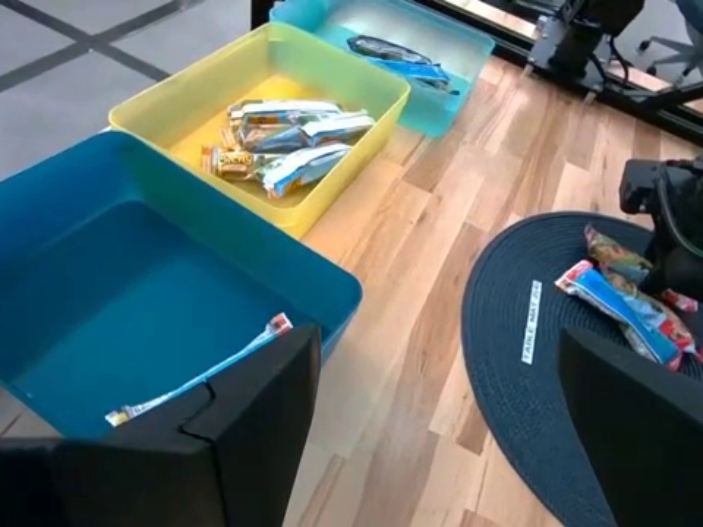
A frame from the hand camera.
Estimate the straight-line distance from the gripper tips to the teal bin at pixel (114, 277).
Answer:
It measures 35.9 cm.
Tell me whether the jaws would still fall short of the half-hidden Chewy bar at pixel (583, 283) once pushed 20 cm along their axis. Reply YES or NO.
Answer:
YES
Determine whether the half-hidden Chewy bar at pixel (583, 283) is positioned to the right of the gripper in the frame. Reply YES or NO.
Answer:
YES
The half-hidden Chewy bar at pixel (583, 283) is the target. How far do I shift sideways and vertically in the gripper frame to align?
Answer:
It's 16.4 cm to the right and 11.8 cm down in the gripper's frame.
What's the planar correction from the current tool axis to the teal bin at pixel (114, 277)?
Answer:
In the end effector's frame, pointing the fingers straight at the teal bin at pixel (114, 277) calls for a shift of 24.2 cm to the left and 8.0 cm down.
